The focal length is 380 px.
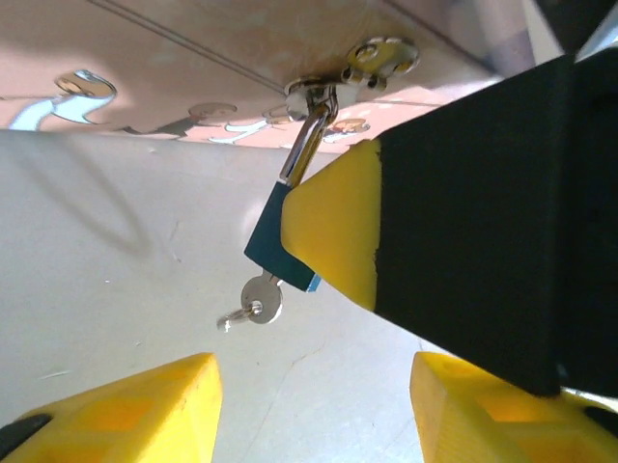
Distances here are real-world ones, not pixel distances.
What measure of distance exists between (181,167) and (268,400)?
91mm

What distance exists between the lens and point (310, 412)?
0.506ft

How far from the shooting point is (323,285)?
0.565ft

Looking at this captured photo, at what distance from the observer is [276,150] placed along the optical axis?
0.165m

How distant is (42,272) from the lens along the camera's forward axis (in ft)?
0.319

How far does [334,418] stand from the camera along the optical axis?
16.4 centimetres

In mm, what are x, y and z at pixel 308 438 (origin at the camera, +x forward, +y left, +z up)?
(152, 0, -83)

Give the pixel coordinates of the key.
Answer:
(264,301)

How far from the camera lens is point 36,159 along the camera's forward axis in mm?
100

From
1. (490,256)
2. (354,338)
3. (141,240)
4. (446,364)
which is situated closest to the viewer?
(490,256)

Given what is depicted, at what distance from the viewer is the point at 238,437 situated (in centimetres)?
12.9

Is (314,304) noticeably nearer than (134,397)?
No

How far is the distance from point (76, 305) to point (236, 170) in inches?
2.84

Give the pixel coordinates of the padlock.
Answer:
(277,240)

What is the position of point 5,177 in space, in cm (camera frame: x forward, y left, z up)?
(9.5, 7.7, 1.4)

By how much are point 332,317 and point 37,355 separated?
0.112m

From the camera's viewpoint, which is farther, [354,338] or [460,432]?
[354,338]

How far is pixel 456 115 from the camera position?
0.064m

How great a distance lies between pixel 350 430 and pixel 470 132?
151mm
